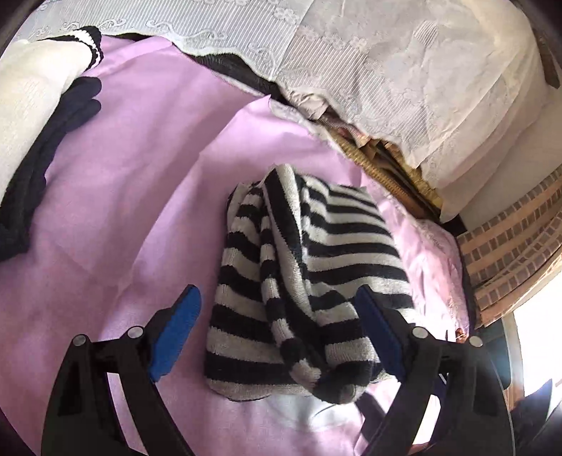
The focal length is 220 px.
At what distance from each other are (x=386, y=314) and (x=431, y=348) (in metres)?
0.027

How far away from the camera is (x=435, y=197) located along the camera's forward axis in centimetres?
66.4

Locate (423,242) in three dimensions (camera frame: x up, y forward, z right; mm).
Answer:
(-37, 483, 369)

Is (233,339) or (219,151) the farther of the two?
(219,151)

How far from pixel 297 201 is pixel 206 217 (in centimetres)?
7.8

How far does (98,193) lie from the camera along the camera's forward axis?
0.125 meters

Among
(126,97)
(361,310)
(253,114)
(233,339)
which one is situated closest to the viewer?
(361,310)

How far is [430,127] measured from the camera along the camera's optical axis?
43.0 centimetres

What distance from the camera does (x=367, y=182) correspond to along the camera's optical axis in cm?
40.7

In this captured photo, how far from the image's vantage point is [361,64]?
36.0 centimetres

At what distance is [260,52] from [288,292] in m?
0.471

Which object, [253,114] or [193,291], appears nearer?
[193,291]

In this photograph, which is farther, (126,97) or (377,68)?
(377,68)

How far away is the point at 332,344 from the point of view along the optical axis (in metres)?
0.106

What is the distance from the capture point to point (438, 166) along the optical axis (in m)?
0.538

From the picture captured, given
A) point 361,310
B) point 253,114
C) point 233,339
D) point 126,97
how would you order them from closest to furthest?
point 361,310 → point 233,339 → point 126,97 → point 253,114

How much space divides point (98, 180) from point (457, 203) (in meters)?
1.028

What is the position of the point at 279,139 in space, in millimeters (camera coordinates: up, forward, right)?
(135, 315, -2)

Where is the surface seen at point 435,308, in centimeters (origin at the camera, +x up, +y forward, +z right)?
(-19.5, 41.3, 38.1)

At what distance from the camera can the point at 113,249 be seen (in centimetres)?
11.6

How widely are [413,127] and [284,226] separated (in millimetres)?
521

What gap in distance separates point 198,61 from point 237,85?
0.368 feet

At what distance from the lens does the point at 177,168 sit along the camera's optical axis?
186 millimetres
